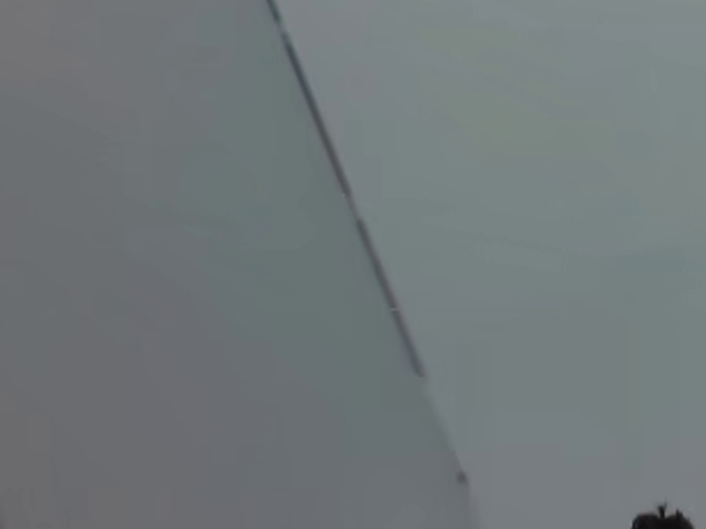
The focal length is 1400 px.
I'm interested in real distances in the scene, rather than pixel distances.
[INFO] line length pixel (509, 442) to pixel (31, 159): 15.7 in.
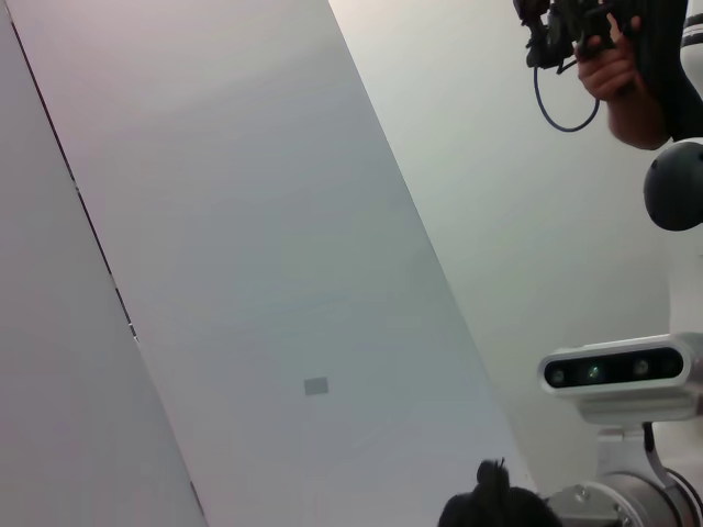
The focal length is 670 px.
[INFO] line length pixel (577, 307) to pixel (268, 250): 34.4 in.
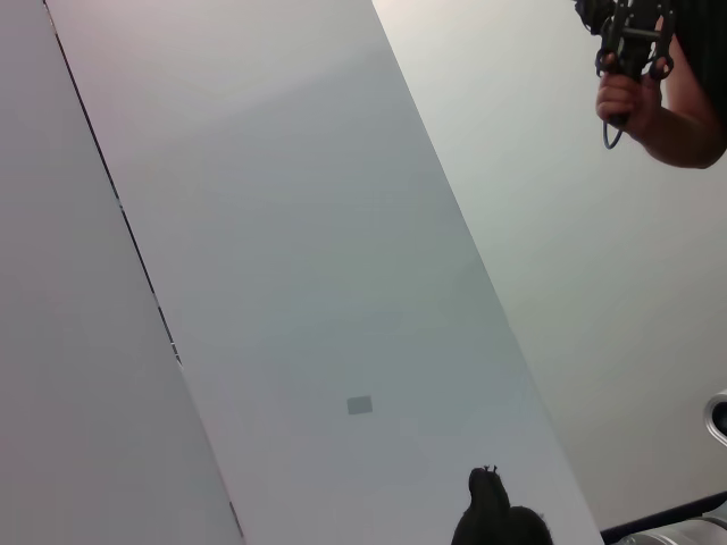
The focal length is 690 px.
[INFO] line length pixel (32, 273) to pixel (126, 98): 13.3 in.
